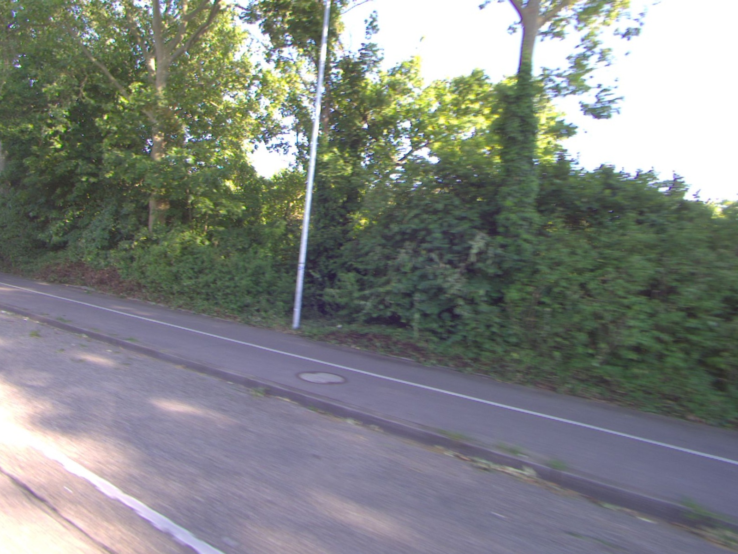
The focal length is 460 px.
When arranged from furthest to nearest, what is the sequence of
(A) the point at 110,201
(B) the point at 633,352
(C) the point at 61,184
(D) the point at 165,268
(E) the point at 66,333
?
(C) the point at 61,184, (A) the point at 110,201, (D) the point at 165,268, (E) the point at 66,333, (B) the point at 633,352

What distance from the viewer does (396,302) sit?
9.29 metres

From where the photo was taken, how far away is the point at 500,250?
8.45 meters

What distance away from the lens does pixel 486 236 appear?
1020 centimetres

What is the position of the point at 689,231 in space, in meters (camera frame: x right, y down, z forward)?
(5.36, -0.73, 7.77)

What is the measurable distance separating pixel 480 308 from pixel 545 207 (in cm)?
250

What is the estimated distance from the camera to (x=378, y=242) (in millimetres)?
10204

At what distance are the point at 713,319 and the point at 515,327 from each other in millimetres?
2776

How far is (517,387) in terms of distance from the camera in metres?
7.67

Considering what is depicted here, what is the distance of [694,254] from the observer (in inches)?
293

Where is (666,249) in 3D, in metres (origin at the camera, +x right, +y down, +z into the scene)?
(5.11, -0.44, 7.96)

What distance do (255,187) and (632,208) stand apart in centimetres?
1420

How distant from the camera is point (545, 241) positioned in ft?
29.0

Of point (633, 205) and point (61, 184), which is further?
point (61, 184)

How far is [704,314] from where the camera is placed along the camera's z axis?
675 centimetres

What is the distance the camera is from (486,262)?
8.51 m

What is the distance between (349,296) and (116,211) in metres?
11.2

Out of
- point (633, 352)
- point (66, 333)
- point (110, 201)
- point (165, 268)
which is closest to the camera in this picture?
point (633, 352)

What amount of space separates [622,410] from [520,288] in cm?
245

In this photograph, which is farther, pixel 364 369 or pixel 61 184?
pixel 61 184

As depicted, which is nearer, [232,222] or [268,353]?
[268,353]

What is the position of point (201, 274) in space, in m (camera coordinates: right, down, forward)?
(-4.98, -0.07, 13.38)

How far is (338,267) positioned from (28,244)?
13.6m
